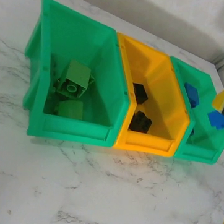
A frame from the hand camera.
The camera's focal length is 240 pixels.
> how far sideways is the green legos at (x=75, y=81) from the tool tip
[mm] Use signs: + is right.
-36
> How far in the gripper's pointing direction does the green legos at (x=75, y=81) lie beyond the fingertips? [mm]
244
